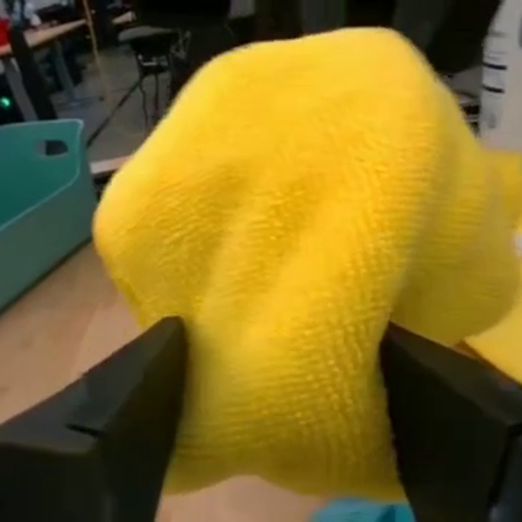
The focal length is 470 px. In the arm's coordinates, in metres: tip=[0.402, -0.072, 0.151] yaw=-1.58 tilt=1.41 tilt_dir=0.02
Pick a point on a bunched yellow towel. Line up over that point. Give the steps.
Bunched yellow towel: pixel (308, 248)
Where the gripper would land: (275, 347)
Error right in the image ≈ 0.010 m
Error up in the image ≈ -0.005 m, ignoring height (the point only appears above the landing spot because of the viewpoint)
Image right, in the arm's axes = (cos(yaw), sin(yaw)) = (cos(-1.58), sin(-1.58)) = (-0.009, -1.000)
Image up, in the arm's axes = (-sin(yaw), cos(yaw)) = (1.000, -0.009)
Move = error right × image right + error up × image up = 0.010 × (-0.009, -1.000) + (-0.005) × (1.000, -0.009) = (-0.005, -0.010) m
Goal = tip + move = (0.402, -0.072) + (-0.005, -0.010) = (0.397, -0.082) m
Length of the move = √((-0.005)² + (-0.010)²) = 0.011 m
Lined up before the move (within 0.02 m)? 0.011 < 0.02, so yes
